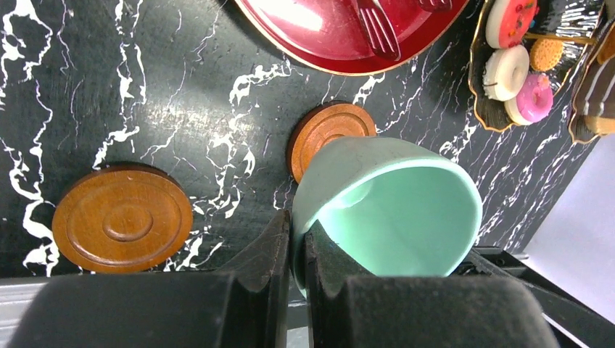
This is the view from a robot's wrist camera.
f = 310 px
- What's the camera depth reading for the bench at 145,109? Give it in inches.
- 9.9in
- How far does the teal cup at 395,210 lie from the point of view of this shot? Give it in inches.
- 7.0in
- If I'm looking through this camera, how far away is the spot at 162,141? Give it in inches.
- 10.6in
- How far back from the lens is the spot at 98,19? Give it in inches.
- 8.3in
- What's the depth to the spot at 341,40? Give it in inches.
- 11.8in
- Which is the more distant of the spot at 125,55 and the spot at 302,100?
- The spot at 302,100
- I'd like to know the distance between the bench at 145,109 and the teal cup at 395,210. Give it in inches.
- 8.2in
